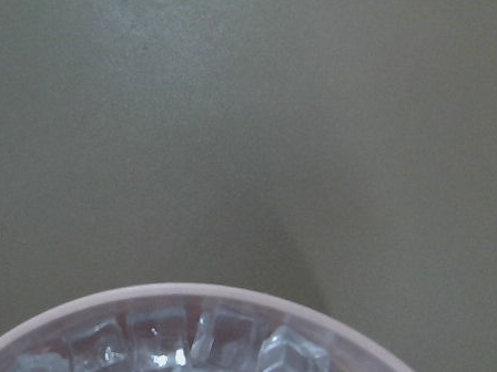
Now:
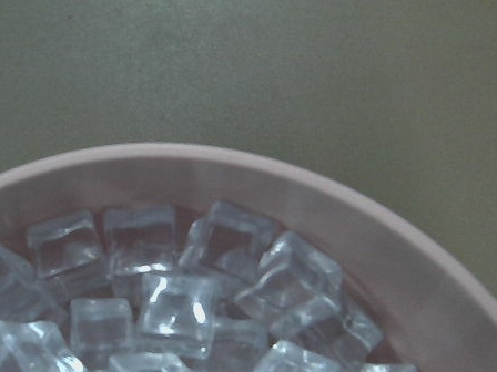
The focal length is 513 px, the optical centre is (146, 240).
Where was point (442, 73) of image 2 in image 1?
[415, 158]
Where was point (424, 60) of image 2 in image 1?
[399, 147]
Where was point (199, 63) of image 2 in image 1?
[200, 155]
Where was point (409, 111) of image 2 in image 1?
[387, 192]
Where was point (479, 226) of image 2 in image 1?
[452, 293]
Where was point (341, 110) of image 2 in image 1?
[327, 193]
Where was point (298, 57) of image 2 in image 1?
[288, 147]
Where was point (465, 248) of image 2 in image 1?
[440, 312]
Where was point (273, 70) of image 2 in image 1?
[266, 159]
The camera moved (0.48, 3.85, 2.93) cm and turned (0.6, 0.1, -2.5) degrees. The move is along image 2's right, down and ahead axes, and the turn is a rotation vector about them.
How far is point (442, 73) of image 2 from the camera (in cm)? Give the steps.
In image 1: (415, 158)
Lens distortion: small
Without the rotation = (415, 158) rotated by (-0.6, -0.1, 2.5) degrees = (417, 175)
Shift in y = 175 - 73 = 102 px
Pixels from centre = 175 - 240 = -65 px
Depth = (focal length × move down - pixels from centre × move ahead) / shift = (513 × 3.85 - (-65) × 2.93) / 102 = (1975.05 - (-190.45)) / 102 = 2165.5 / 102 = 21.2 cm
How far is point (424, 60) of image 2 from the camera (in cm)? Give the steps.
In image 1: (399, 147)
Lens distortion: small
Without the rotation = (399, 147) rotated by (-0.6, -0.1, 2.5) degrees = (401, 164)
Shift in y = 164 - 60 = 104 px
Pixels from centre = 164 - 240 = -76 px
Depth = (focal length × move down - pixels from centre × move ahead) / shift = (513 × 3.85 - (-76) × 2.93) / 104 = (1975.05 - (-222.68)) / 104 = 2197.73 / 104 = 21.1 cm
